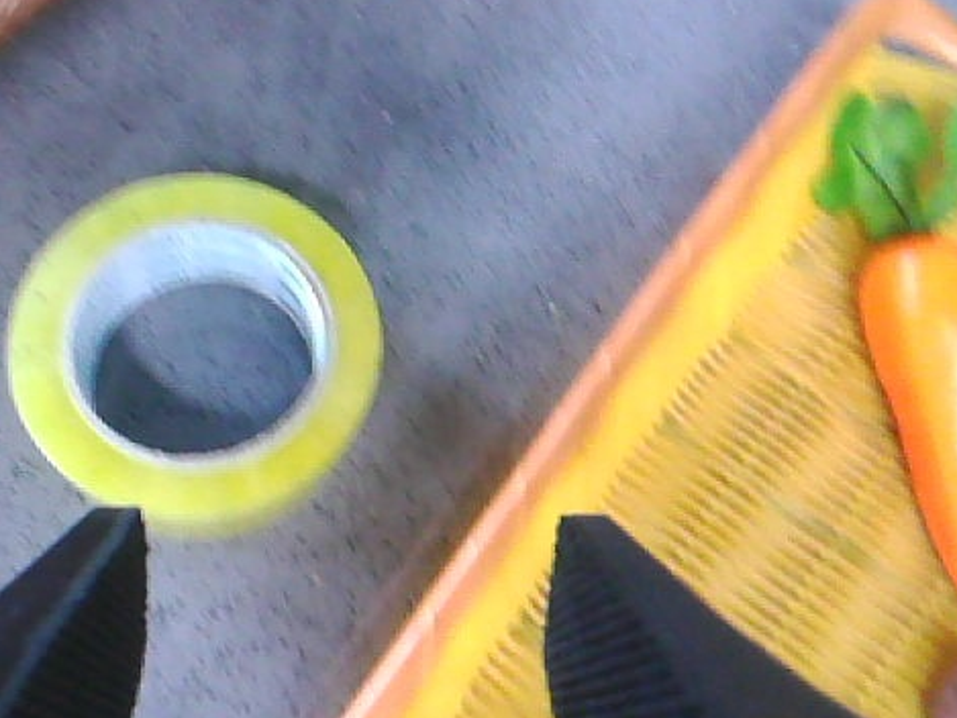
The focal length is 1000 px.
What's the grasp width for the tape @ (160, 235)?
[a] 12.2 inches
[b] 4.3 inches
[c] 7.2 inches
[b] 4.3 inches
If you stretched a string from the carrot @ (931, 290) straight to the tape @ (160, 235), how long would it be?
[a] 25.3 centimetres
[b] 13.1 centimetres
[a] 25.3 centimetres
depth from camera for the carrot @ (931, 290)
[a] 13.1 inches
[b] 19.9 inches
[a] 13.1 inches
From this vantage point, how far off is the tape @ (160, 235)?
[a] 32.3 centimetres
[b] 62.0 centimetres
[a] 32.3 centimetres
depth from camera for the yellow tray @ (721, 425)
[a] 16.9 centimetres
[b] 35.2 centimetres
[b] 35.2 centimetres
